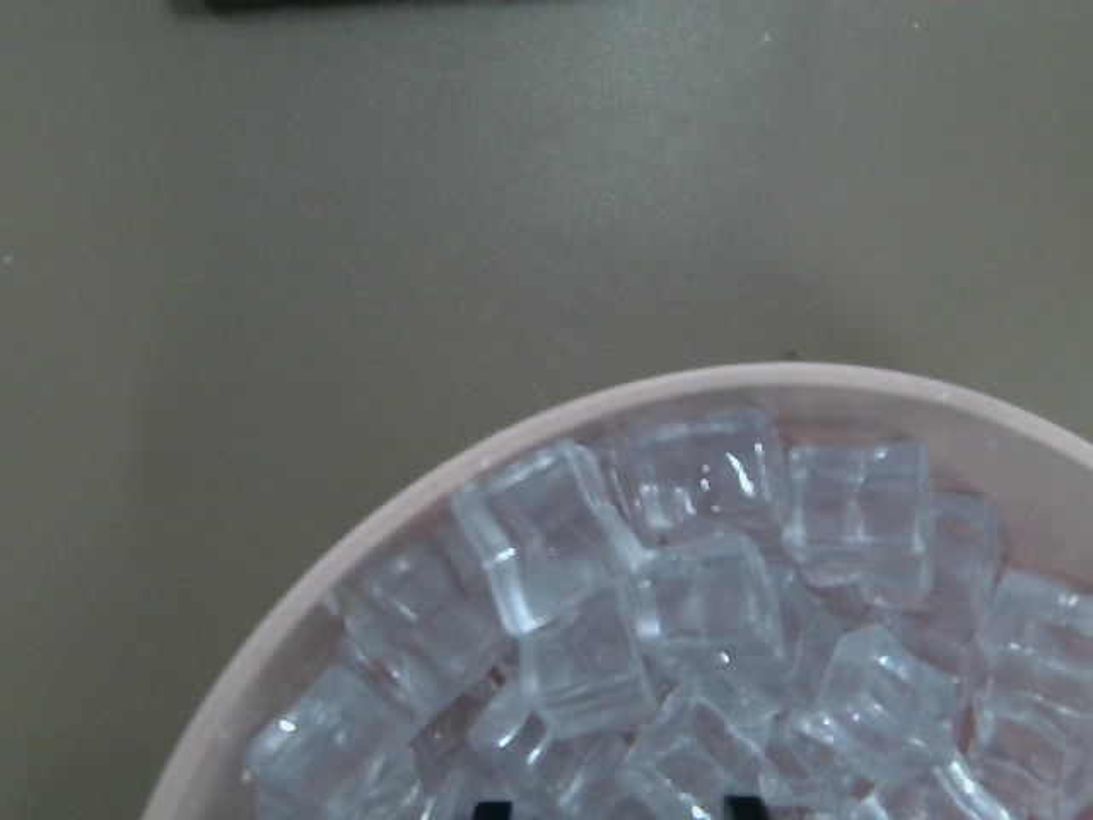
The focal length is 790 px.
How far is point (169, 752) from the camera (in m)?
0.199
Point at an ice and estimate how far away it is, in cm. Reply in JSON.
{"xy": [543, 528], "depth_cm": 16.6}
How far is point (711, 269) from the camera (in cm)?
22.1
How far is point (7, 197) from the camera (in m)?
0.199
